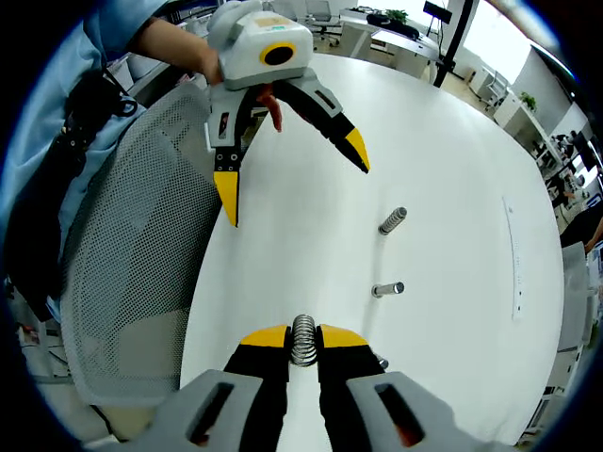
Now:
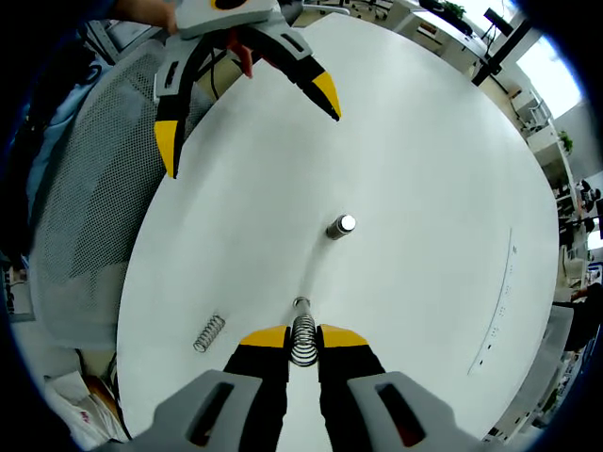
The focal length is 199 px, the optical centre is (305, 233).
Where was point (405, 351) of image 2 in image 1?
[461, 309]
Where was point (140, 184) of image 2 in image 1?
[191, 223]
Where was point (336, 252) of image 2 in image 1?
[391, 244]
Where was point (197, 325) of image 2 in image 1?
hidden
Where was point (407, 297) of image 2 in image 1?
[447, 265]
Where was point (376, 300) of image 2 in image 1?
[428, 273]
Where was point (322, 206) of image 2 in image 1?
[370, 212]
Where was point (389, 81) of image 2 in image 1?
[379, 107]
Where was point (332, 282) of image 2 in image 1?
[394, 267]
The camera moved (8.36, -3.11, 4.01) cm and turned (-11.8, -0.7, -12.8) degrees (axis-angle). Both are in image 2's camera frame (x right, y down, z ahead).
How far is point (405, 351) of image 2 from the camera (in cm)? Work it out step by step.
In image 1: (461, 309)
Lens distortion: too large to triangulate
Depth by eye ~ 19.6 cm
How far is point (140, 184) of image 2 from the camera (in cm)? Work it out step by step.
In image 1: (191, 223)
Lens distortion: too large to triangulate
Depth by eye ~ 20.1 cm
